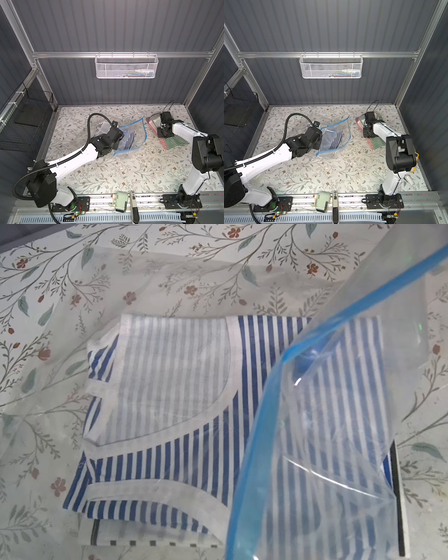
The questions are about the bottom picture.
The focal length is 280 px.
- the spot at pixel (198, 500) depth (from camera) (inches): 9.8
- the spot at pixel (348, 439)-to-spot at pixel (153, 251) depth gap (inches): 5.0
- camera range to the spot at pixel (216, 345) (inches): 12.0
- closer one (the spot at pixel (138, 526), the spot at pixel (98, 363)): spot at pixel (138, 526)
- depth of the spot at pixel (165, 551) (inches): 9.4
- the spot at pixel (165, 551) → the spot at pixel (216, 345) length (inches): 7.6
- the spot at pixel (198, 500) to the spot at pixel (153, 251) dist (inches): 11.5
